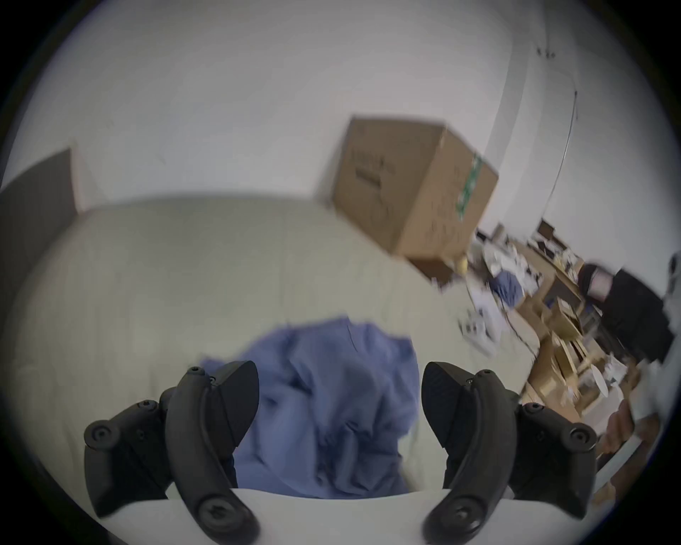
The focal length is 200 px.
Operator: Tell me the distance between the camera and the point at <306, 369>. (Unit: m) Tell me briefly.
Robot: Depth: 0.291 m.
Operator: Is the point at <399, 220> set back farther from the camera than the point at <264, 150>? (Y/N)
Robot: N
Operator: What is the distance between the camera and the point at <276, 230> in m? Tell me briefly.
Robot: I'd say 0.712 m.
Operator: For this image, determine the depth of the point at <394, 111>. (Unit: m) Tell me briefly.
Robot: Roughly 0.932 m.
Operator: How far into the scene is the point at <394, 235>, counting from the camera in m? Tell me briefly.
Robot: The depth is 0.715 m.
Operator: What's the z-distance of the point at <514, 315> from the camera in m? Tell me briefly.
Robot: 0.687 m from the camera.
